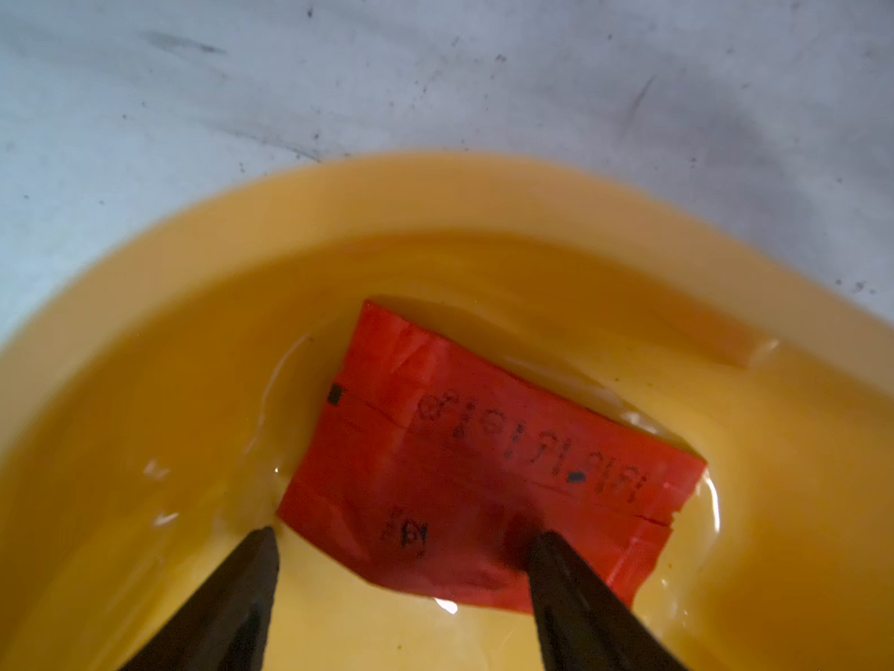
Q1. In this wrist-cam shot, is the flat creased red sachet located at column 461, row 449 on the left or the right side of the fingers?
A: right B: left
A1. A

Q2. How far does the flat creased red sachet lie from the point of view of this shot?
A: 5 centimetres B: 15 centimetres C: 3 centimetres D: 9 centimetres
A2. D

